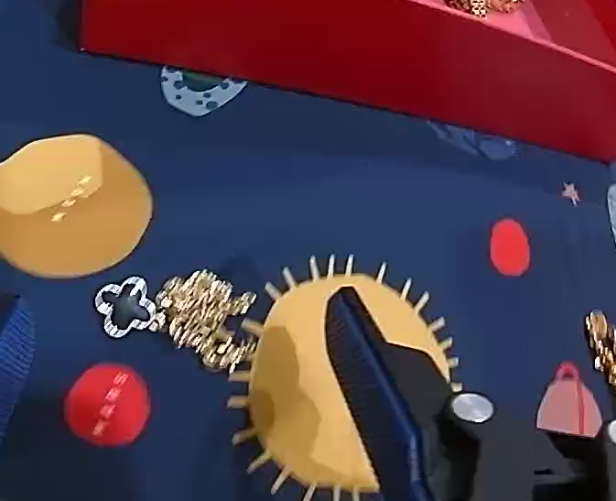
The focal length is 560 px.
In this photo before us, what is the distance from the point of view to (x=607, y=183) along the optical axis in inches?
9.27

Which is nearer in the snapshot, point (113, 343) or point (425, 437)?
point (425, 437)

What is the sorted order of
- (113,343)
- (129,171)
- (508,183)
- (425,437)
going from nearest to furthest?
(425,437) < (113,343) < (129,171) < (508,183)

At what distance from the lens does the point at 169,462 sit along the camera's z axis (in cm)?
12.2

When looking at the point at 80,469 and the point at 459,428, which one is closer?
the point at 459,428

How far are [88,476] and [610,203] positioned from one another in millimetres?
229

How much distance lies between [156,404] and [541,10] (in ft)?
0.951

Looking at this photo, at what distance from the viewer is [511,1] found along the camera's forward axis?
10.46 inches

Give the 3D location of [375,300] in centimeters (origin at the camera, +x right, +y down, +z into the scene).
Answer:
(2.0, 1.5, 16.4)

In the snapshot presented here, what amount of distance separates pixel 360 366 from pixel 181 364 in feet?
0.162

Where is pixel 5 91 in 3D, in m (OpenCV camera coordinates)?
(-0.089, -0.046, 0.146)

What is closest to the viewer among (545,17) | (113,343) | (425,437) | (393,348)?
(425,437)

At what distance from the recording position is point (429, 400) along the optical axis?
3.58 inches

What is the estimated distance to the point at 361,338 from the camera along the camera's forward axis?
108 mm

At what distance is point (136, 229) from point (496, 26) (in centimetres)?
12.7

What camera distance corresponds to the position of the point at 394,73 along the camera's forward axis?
0.594 feet

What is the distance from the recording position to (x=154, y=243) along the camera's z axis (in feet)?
0.473

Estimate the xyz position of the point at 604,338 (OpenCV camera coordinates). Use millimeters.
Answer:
(115, 37, 194)

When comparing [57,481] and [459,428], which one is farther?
[57,481]

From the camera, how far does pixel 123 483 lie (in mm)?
116

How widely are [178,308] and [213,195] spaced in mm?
36

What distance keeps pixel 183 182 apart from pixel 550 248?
0.138 meters

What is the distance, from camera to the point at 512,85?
0.190m
